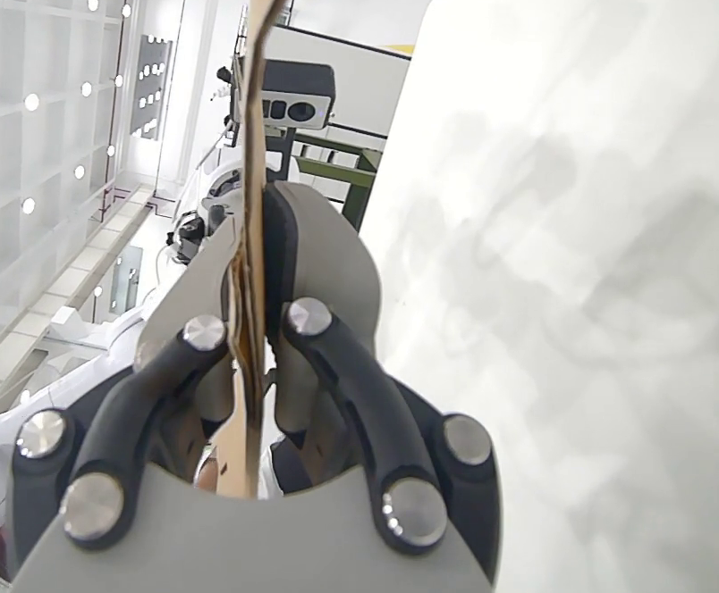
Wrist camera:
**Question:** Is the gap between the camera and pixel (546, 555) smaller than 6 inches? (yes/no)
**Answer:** No.

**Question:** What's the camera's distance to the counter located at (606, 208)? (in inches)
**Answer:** 10.3

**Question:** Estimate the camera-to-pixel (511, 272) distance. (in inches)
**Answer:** 13.2

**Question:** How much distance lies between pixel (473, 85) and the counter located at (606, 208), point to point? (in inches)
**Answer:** 8.2

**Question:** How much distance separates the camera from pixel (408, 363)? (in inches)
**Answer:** 19.1

